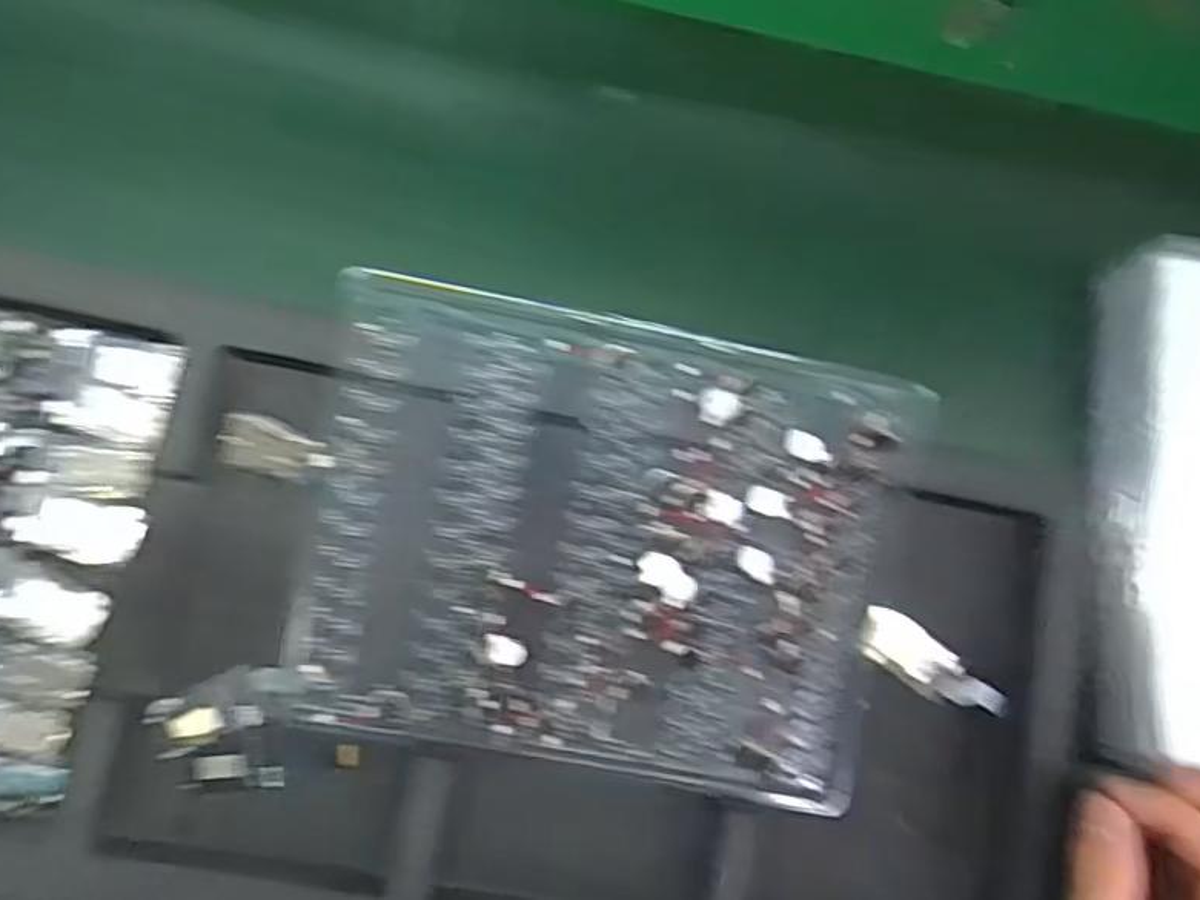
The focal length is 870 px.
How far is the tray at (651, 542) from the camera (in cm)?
32.4
